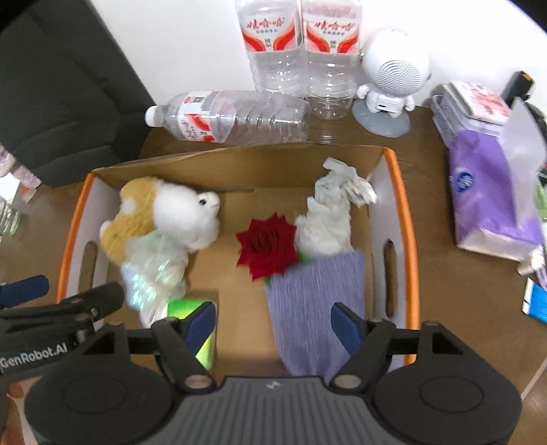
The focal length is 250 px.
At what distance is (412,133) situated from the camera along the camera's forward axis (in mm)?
288

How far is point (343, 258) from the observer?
21.2cm

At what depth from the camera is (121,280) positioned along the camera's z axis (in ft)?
0.88

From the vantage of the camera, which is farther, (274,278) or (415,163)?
(415,163)

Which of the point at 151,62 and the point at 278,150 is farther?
the point at 151,62

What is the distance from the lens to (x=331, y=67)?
0.23 metres

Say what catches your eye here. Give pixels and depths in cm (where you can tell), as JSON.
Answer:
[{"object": "water bottle", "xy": [229, 115]}, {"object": "plush", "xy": [164, 219], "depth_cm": 23.0}, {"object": "rose", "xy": [268, 248], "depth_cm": 22.1}, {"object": "purple pouch", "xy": [318, 298], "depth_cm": 19.9}, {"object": "bag", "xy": [150, 270], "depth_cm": 20.8}, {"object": "purple tissue pack", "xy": [492, 202]}]

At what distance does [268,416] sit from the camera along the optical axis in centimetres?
4.5

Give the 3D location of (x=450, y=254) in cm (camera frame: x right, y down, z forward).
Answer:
(19.7, 0.8, 23.5)

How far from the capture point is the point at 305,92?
0.27 metres

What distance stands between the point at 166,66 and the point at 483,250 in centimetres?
47.1

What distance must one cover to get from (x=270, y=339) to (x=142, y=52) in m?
0.40

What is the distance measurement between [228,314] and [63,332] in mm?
173

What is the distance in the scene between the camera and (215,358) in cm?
23.0

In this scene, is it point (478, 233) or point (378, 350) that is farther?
point (478, 233)

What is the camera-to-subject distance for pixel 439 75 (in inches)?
9.43

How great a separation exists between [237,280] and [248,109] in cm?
18.4

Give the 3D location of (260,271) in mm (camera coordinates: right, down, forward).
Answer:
(-12, 22, 226)
